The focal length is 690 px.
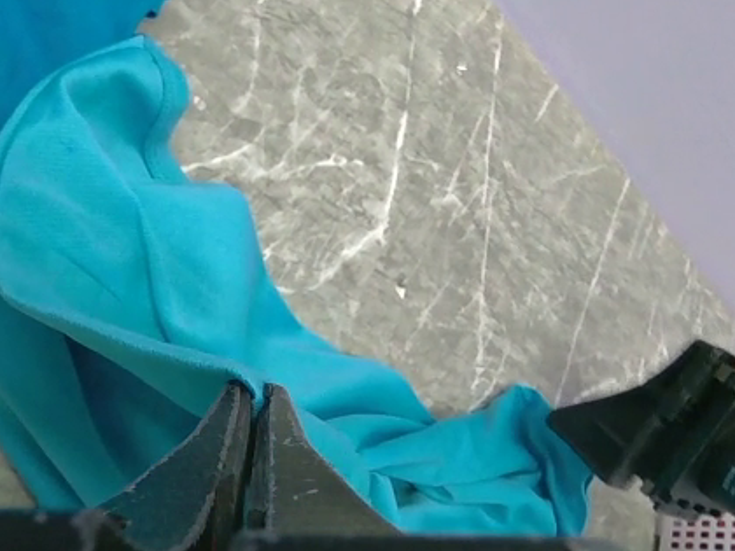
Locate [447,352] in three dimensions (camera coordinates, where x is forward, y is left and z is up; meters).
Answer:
(0.480, -0.054, -0.054)

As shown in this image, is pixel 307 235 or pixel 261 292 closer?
pixel 261 292

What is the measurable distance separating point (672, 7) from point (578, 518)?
0.398m

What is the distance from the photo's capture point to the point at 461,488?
1.387ft

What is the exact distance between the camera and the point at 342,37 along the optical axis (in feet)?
1.475

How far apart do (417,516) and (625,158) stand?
48.0 centimetres

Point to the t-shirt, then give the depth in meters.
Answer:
[118, 228], 0.229 meters

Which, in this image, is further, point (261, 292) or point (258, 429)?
point (261, 292)

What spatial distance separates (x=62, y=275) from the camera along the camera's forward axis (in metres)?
0.213

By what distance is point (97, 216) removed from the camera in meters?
0.225

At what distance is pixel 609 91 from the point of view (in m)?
0.660

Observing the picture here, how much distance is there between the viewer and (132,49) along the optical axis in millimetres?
258

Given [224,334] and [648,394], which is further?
[648,394]

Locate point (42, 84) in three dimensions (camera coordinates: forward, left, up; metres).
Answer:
(0.223, 0.109, 0.064)

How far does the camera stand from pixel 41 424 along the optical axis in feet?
0.810

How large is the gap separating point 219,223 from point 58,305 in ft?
0.255

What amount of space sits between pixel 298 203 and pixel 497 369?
0.215 meters

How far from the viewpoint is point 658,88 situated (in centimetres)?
64.4
